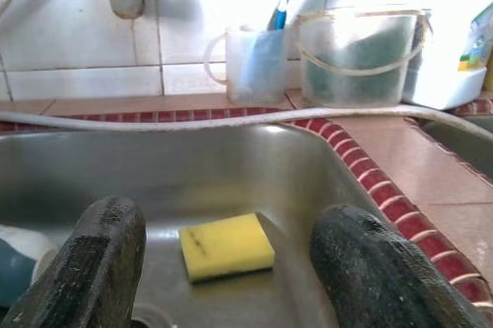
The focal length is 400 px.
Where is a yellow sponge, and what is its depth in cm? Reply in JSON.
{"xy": [227, 246], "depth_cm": 43.6}
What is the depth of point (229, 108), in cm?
43.9
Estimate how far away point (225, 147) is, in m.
0.43
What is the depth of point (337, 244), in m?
0.09
